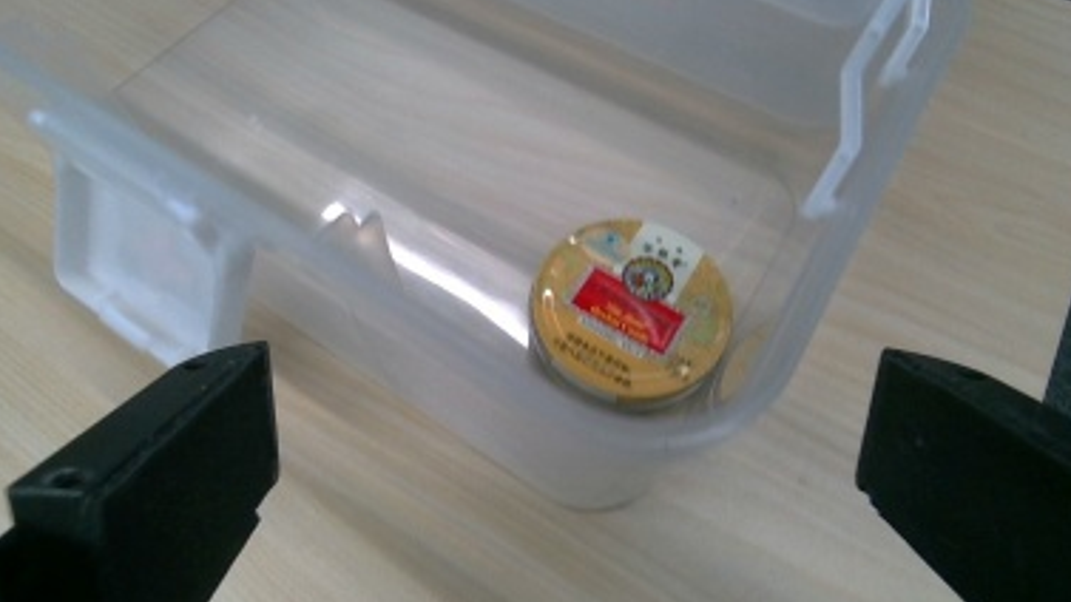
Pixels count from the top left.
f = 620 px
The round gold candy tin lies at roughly 216 mm from the camera.
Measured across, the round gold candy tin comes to 68 mm.
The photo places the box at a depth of 286 mm.
